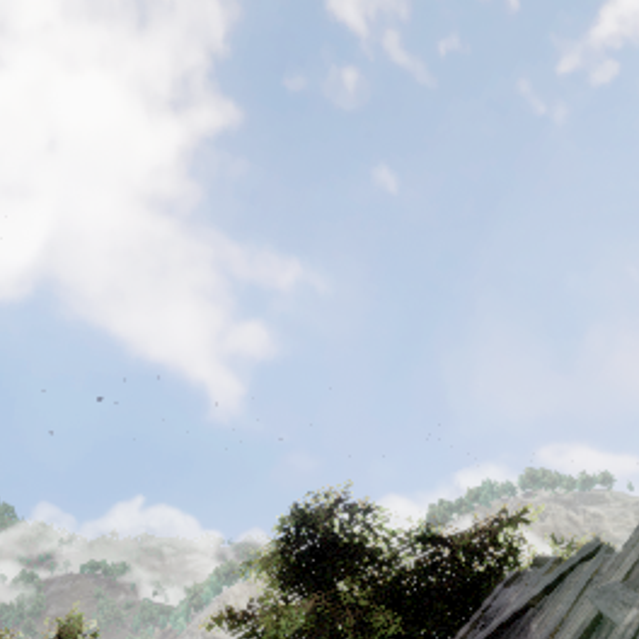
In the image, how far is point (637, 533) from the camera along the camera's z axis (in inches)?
352

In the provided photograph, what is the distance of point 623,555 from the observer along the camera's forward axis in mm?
8749

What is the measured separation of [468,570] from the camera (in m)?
16.5

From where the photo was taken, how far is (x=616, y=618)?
736 cm
